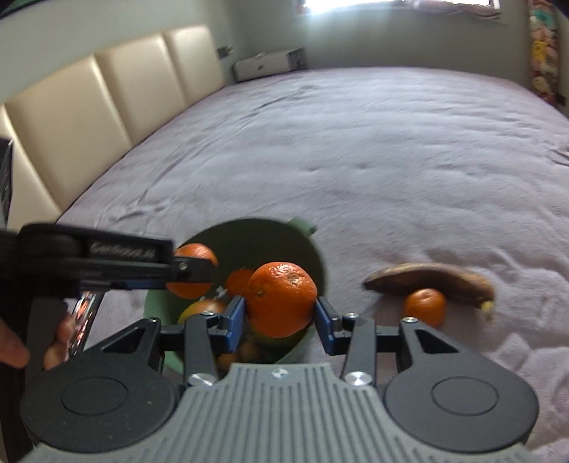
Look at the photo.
(1) Could you check which is nearer to the camera, the brown banana at pixel [430, 283] or the point at [109, 73]? Reply in plain English.
Solution: Of the brown banana at pixel [430, 283] and the point at [109, 73], the camera is closer to the brown banana at pixel [430, 283].
(2) What's the camera's distance to the cream padded headboard at pixel [89, 118]? Answer in centimeters. Reply in plain English.
Solution: The cream padded headboard at pixel [89, 118] appears at a camera distance of 81.6 cm.
(3) Can you tell if the small orange at pixel [425, 306] is closer to the camera than the point at [136, 112]? (yes/no)
Solution: yes
(4) Estimate the distance from the camera to the point at [416, 196]. Answer in centimeters. Reply in plain English.
Solution: Along the camera's viewing axis, the point at [416, 196] is 38.7 cm out.
